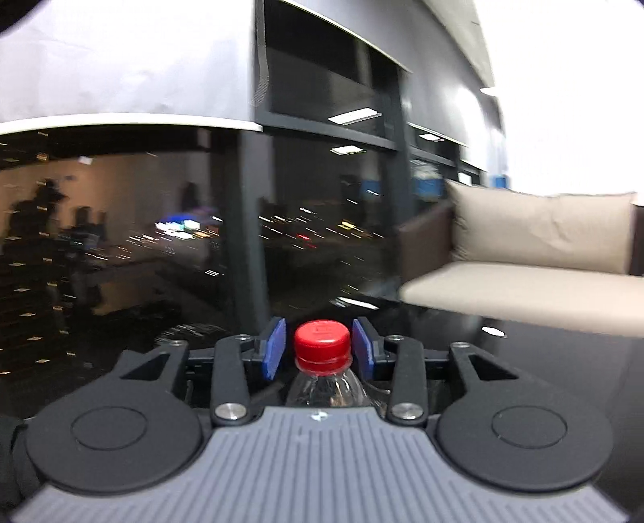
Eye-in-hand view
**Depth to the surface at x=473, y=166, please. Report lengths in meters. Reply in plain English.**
Its depth is about 2.75 m.

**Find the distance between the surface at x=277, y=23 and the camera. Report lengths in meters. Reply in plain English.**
About 1.23 m.

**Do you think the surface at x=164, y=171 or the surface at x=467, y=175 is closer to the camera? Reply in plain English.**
It's the surface at x=164, y=171.

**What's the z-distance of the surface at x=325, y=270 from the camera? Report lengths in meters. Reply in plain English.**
1.80 m from the camera.

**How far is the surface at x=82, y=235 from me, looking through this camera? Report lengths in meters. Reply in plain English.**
About 0.87 m.

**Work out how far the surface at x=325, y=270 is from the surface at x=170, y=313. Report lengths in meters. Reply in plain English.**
approx 0.94 m

